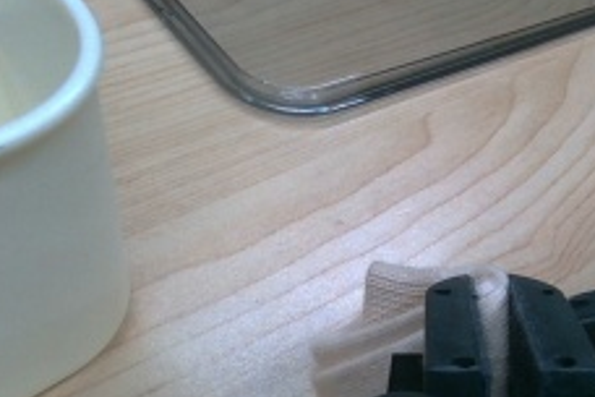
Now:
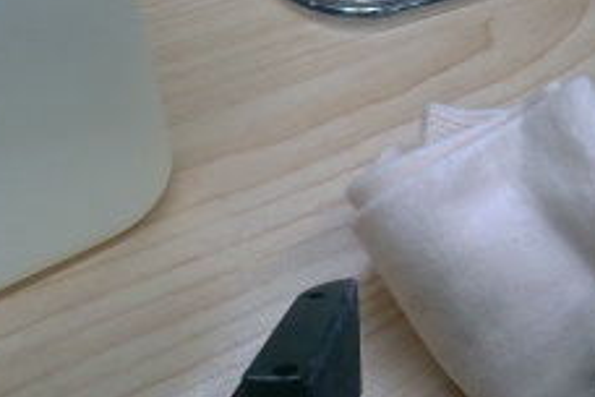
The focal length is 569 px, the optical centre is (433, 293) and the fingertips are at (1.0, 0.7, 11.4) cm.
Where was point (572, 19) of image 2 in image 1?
[502, 113]
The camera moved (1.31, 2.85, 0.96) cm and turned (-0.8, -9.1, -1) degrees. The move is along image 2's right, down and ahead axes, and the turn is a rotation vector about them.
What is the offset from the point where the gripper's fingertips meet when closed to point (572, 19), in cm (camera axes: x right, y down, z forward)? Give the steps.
Match in image 1: (502, 113)
Lens distortion: small
Without the rotation = (502, 113) rotated by (0.8, 9.1, 1) degrees = (600, 100)
Disparity in y = 100 − 19 = 81 px
Pixels from centre = 100 − 293 = -193 px
Depth = (focal length × move down − pixels from centre × move ahead) / disparity = (569 × 2.85 − (-193) × 0.96) / 81 = (1621.65 − (-185.28)) / 81 = 1806.93 / 81 = 22.3 cm
Right of the camera = (x − centre x) × depth / focal length = (572 − 433) × 22.3 / 569 = 5.4 cm
Down from the camera = (y − centre y) × depth / focal length = (19 − 293) × 22.3 / 569 = -10.7 cm
Offset = (right, down, depth) − fingertips = (5.4, -10.7, 22.3) − (1.0, 0.7, 11.4) = (4.4, -11.4, 10.9) cm
Between the fingers? no
